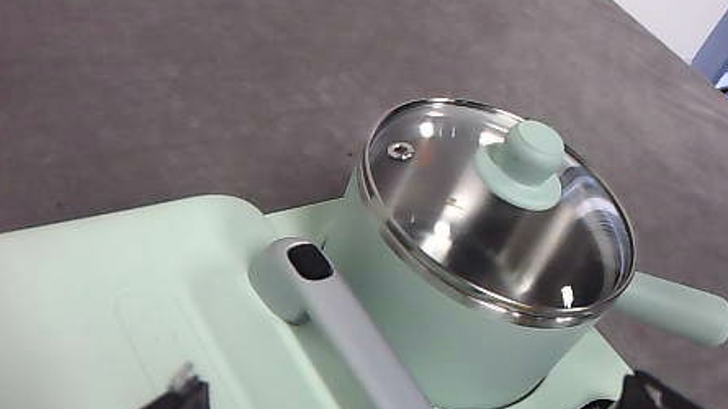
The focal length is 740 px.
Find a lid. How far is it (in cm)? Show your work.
Location: (493, 210)
Edge pixels: (382, 119), (611, 299)
Span in pixels = √((611 - 382)² + (299 - 119)²) = 291 px
True span ≈ 15.4 cm
Distance = focal length · true span / span in pixels = 740 · 15.4 / 291 = 39.2 cm
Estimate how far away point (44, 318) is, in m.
0.31
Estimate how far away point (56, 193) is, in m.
0.47
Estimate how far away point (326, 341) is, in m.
0.32
